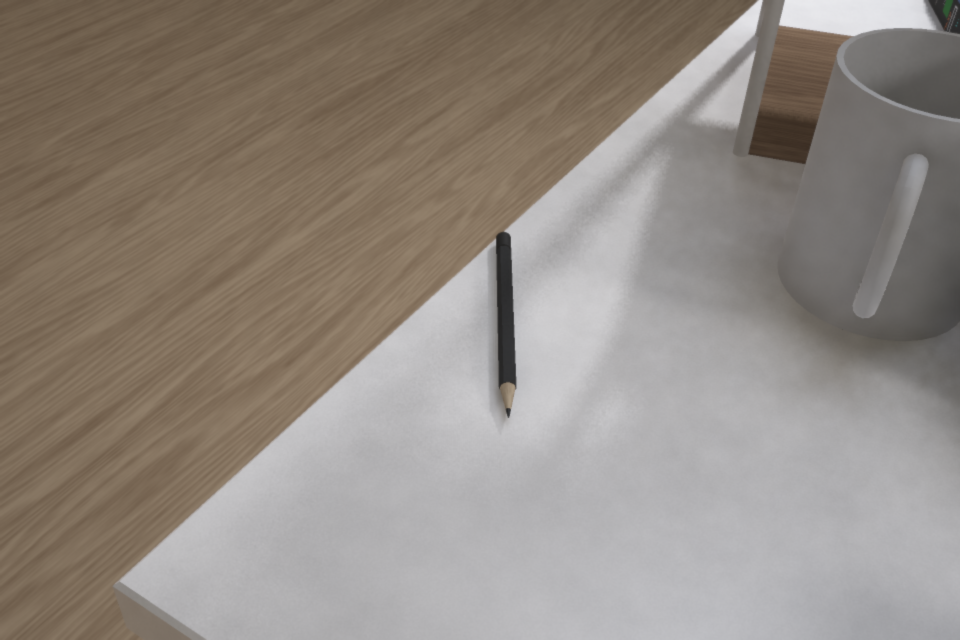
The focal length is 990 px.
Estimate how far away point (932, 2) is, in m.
0.774
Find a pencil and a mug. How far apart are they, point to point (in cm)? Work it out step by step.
Pencil: at (505, 321), depth ≈ 45.4 cm
Mug: at (864, 183), depth ≈ 42.6 cm
Gap across the image ≈ 16.5 cm
Depth gap = 45.4 − 42.6 = 2.8 cm
Distance = √(gap across the image² + depth gap²) = √(16.5² + 2.8²) = 16.7 cm
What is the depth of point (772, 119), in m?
0.607
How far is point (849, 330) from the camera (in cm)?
46.8
